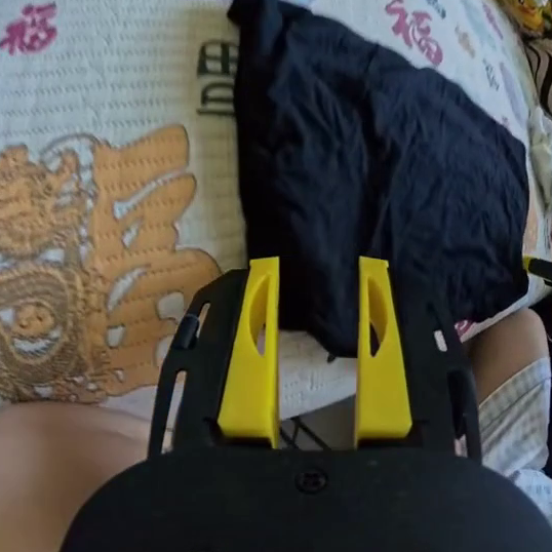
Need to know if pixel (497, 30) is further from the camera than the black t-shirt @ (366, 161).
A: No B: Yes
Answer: B
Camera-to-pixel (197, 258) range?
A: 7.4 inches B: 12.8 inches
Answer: A
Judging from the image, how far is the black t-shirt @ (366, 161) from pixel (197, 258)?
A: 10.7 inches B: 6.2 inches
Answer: B
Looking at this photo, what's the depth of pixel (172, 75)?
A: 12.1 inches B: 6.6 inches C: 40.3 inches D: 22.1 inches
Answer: B
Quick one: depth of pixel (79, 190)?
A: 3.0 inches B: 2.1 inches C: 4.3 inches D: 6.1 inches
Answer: D
